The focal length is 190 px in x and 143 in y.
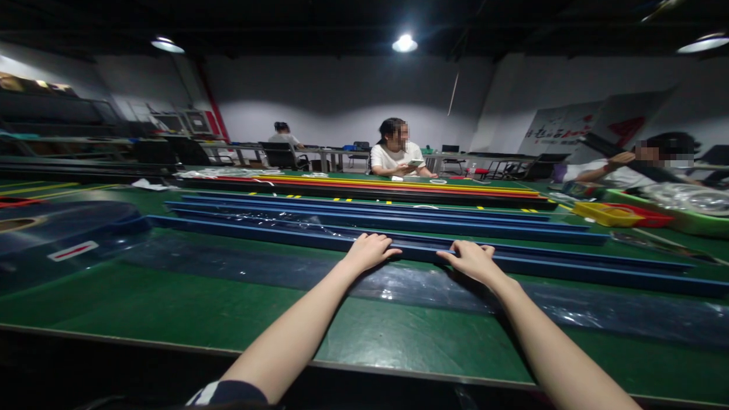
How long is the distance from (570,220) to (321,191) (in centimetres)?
100.5

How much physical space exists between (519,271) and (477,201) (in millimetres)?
505

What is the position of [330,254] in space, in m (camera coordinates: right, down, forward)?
(-0.074, 0.148, 0.417)

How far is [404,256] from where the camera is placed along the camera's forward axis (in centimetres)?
40.3

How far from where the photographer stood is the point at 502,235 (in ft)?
1.576

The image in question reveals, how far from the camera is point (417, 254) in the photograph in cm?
39.2

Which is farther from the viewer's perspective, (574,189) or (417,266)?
(574,189)

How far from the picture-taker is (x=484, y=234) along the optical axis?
48.8 cm

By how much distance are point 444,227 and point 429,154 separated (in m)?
3.501

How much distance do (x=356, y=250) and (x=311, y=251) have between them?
0.432 ft

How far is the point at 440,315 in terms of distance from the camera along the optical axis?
27.3cm

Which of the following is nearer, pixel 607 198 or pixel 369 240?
pixel 369 240

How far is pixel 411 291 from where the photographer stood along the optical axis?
0.315 m

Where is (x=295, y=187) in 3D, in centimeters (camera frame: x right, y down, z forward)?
(-32.3, -10.7, 90.3)

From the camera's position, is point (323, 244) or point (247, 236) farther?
point (247, 236)

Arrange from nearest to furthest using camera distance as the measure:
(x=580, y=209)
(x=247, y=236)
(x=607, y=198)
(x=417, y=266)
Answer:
(x=417, y=266) < (x=247, y=236) < (x=580, y=209) < (x=607, y=198)

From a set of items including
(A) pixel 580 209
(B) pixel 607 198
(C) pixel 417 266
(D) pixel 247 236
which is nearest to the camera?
(C) pixel 417 266

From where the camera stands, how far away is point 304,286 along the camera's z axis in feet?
1.123

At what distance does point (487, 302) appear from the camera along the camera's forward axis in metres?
0.290

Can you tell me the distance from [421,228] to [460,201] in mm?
378

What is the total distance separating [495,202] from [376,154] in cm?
96.6

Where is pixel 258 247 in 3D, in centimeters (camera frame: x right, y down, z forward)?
(-24.2, 13.1, 44.6)

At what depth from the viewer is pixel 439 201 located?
0.777m
